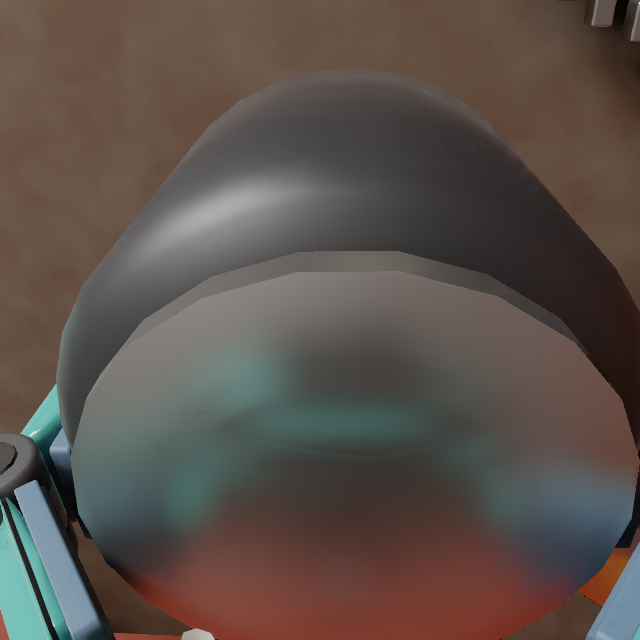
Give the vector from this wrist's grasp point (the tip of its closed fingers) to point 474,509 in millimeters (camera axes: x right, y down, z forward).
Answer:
(13, 15, -60)

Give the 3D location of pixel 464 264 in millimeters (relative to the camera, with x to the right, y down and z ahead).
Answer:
(17, -7, 70)

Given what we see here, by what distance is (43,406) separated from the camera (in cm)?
10.9

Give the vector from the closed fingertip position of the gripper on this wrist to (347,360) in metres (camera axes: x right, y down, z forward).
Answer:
(-0.004, -0.004, -0.071)

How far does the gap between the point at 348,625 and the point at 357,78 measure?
9.4 centimetres

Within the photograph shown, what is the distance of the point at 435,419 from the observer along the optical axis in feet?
0.223

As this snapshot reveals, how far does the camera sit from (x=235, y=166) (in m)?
0.073

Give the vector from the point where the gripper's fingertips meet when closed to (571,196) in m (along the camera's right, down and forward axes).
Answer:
(0.149, -0.085, 0.231)

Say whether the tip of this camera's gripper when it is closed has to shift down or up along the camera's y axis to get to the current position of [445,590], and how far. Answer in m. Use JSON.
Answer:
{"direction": "down", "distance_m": 0.030}

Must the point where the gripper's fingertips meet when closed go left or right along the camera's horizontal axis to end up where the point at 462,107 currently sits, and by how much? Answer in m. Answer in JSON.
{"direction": "right", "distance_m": 0.020}

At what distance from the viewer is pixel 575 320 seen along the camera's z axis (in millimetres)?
74

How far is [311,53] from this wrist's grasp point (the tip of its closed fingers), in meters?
0.253

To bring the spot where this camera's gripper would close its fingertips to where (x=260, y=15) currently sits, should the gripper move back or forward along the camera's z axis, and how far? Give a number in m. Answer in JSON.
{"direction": "forward", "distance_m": 0.188}

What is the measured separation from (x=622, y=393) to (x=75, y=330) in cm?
7.5

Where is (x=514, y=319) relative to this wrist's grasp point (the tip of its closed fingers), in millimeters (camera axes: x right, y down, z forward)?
(14, -9, -72)

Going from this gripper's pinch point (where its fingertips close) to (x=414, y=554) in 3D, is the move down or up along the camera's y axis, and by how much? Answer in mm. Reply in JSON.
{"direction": "down", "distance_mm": 23}

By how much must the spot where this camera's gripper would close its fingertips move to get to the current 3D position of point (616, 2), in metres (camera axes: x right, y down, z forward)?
(0.132, -0.158, 0.142)

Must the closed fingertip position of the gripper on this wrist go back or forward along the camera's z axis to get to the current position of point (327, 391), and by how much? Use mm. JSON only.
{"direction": "back", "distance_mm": 70}

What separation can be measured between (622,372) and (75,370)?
0.244 ft

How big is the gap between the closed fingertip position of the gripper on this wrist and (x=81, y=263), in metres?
0.336
